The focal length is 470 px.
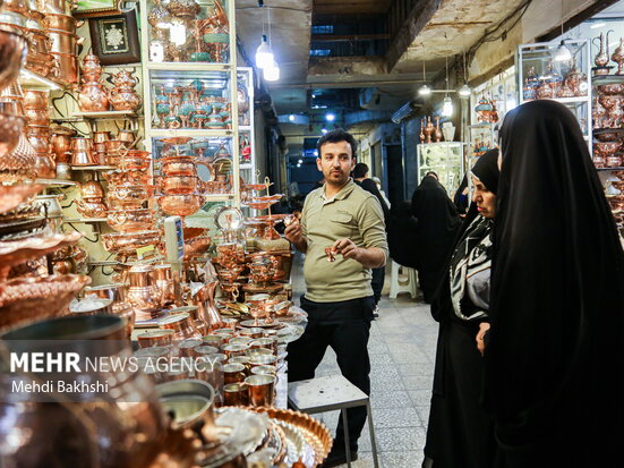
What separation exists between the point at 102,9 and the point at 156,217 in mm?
2224

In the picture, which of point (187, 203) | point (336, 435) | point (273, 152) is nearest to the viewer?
point (187, 203)

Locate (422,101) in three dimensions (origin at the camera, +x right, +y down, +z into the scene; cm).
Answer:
(243, -290, 1029)

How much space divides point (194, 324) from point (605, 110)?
5.44 m

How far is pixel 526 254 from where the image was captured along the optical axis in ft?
4.40

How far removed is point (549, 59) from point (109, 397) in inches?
223

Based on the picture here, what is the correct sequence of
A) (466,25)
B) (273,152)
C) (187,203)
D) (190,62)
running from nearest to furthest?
(187,203) → (190,62) → (466,25) → (273,152)

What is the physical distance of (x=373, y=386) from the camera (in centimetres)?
371

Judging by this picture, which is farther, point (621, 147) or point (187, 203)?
point (621, 147)

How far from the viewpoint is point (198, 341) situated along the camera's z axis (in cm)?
141

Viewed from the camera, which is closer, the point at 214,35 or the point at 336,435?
the point at 336,435

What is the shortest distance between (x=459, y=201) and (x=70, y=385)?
21.5 ft

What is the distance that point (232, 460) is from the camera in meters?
0.70

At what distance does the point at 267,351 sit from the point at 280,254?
5.01 feet

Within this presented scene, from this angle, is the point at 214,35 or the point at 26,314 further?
the point at 214,35

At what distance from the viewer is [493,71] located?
6.34m

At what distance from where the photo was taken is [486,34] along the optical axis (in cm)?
623

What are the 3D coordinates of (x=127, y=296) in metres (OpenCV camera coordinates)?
(-0.62, 0.21, 1.59)

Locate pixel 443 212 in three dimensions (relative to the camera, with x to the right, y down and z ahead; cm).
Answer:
(161, -26, 575)

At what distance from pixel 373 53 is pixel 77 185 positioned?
738 centimetres

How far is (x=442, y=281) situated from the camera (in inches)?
81.2

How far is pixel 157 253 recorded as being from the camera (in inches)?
85.2

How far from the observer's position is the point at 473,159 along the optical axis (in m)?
6.72
